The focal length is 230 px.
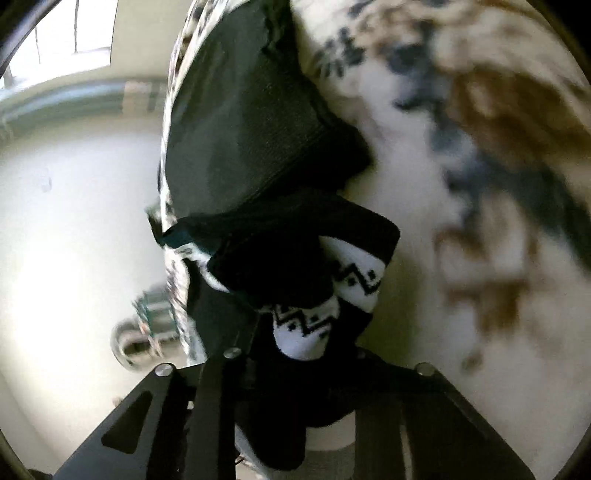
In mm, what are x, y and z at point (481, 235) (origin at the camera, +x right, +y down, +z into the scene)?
(81, -5, 73)

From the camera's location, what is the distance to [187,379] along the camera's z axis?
70mm

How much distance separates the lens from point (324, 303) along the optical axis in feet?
0.266

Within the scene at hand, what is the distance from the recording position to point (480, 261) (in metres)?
0.075

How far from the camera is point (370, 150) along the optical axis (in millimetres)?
109

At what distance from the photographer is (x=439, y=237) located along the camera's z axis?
3.54 inches

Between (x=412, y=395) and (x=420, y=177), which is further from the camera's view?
(x=420, y=177)

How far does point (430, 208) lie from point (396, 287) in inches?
1.79

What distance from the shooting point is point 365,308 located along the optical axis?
3.35 inches

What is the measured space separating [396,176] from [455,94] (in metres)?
0.054

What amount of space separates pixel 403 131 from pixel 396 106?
0.014 metres

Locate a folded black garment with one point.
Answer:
[240,111]

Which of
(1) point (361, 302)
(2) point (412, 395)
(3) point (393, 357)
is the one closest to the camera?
(2) point (412, 395)

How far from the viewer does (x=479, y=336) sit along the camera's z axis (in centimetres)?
7.6

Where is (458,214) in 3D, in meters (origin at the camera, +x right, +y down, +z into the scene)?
(0.073, -0.014, 0.081)

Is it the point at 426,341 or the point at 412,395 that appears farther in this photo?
the point at 426,341

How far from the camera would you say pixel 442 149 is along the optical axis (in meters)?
0.080

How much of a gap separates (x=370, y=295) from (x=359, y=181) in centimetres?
6.5
